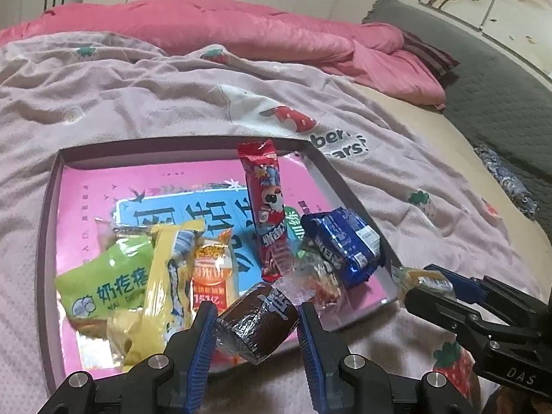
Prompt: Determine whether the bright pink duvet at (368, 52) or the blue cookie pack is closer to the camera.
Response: The blue cookie pack is in front.

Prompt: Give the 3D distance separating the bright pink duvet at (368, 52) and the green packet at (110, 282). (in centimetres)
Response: It's about 121.3 centimeters.

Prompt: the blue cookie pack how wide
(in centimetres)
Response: About 6.1 centimeters, judging by the image.

